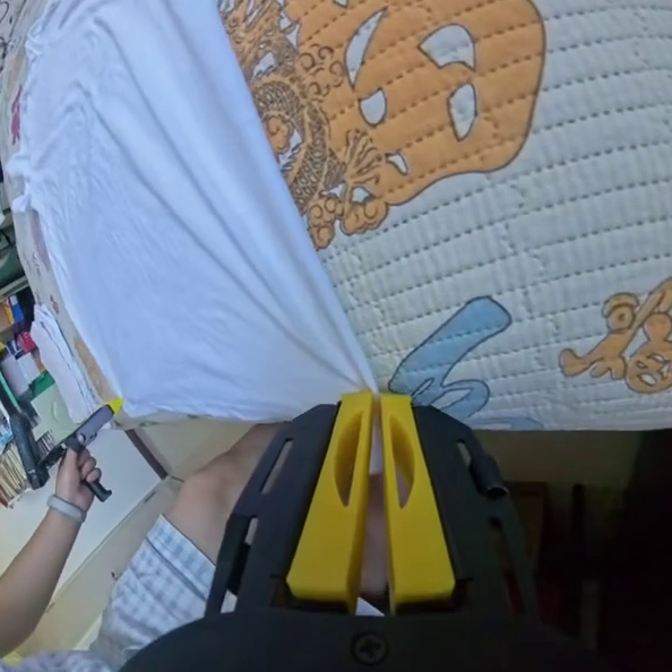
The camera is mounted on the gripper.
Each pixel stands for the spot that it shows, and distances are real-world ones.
> how far away is the point at 274,225 from the point at 213,177
Answer in a sentence.
Taking depth into account, the point at 213,177 and the point at 274,225 are 5.0 centimeters apart.
> distance the point at 625,208 and the point at 253,635
Answer in a sentence.
The estimated distance from the point at 253,635 to the point at 625,208 is 15.7 centimeters.
> Quick one: depth of the point at 213,177? Answer in a sentence.
The picture puts the point at 213,177 at a depth of 16.5 centimeters.
> Is the point at 134,379 less than 68 centimeters from the camera? (yes/no)
yes
> How far is the point at 134,379 located from the point at 552,165? Answer in a sentence.
The point at 552,165 lies at a distance from the point at 134,379 of about 47.0 centimeters.
